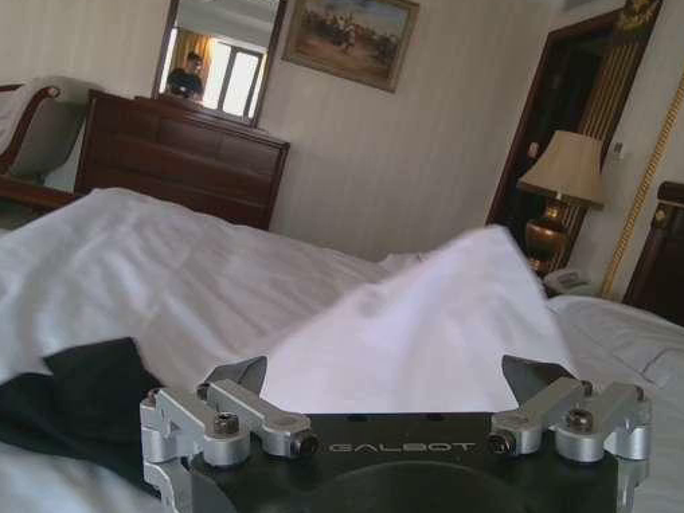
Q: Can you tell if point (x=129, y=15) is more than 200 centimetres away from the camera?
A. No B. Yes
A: B. Yes
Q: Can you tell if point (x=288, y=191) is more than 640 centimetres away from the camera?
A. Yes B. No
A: B. No
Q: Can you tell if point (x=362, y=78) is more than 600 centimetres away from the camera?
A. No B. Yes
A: A. No
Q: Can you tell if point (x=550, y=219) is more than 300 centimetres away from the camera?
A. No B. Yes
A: A. No
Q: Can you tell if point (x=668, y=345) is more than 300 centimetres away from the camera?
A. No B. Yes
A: A. No
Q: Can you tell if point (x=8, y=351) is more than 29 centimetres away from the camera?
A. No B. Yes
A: B. Yes
